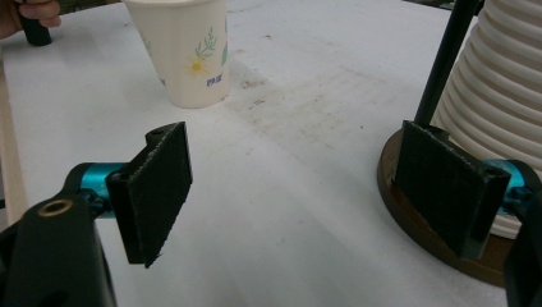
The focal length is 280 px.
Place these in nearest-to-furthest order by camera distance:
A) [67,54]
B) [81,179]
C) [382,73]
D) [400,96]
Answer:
[81,179] → [400,96] → [382,73] → [67,54]

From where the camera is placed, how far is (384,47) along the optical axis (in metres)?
0.298

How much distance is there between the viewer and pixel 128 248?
0.075m

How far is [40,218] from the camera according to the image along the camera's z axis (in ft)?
0.198

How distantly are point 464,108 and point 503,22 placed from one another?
0.103 feet

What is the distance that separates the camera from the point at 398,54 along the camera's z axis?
284mm

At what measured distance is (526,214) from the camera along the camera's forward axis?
0.215 ft

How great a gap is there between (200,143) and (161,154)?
4.15 inches

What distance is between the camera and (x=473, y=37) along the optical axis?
0.343 ft

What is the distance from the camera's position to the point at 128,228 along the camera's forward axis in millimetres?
73

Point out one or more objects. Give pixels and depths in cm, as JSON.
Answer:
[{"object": "single cup", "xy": [185, 51], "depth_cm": 19.1}]

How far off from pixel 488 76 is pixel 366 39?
248 mm

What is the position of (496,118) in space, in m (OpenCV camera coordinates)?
(0.079, -0.012, 0.097)

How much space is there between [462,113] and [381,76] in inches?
6.10

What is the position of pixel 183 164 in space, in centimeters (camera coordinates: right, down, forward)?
(-3.3, 0.4, 10.5)

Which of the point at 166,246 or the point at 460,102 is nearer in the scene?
the point at 460,102

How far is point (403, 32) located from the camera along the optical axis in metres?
0.329
